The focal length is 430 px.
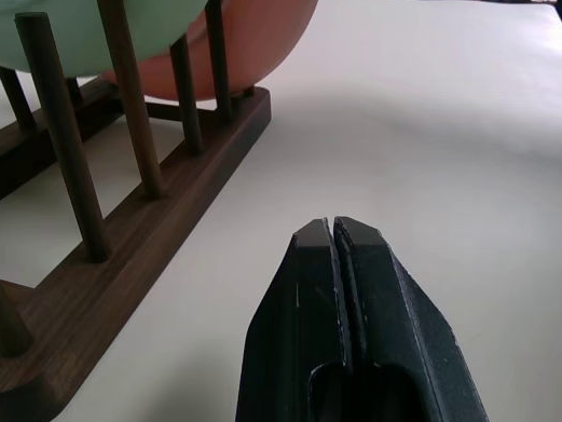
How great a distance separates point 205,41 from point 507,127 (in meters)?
0.199

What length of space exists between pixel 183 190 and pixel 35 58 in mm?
83

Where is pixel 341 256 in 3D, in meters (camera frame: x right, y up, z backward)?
(0.011, -0.009, -0.081)

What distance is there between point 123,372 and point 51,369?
0.078 ft

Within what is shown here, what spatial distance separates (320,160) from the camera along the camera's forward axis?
241 millimetres

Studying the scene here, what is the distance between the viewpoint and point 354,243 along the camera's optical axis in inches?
3.16

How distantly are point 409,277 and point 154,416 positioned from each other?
9.2cm

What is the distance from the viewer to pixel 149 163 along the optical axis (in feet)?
0.564

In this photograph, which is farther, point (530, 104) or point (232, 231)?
point (530, 104)

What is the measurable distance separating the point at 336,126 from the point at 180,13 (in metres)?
0.138

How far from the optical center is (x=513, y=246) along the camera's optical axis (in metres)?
0.182

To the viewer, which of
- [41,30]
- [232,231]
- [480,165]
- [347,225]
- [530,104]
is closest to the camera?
[347,225]

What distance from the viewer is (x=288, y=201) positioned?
211mm

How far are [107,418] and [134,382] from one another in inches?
0.48

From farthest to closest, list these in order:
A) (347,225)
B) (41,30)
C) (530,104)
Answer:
(530,104), (41,30), (347,225)

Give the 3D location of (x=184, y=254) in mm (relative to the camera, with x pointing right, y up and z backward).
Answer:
(-40, -18, -181)

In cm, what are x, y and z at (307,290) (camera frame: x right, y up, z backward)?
(0.4, -1.3, -7.0)

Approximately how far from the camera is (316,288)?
7.0cm

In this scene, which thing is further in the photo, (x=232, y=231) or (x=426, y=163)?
(x=426, y=163)

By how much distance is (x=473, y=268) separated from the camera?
0.562 ft

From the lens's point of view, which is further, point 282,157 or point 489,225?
point 282,157

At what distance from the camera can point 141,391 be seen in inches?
5.20

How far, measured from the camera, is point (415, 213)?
20.0cm
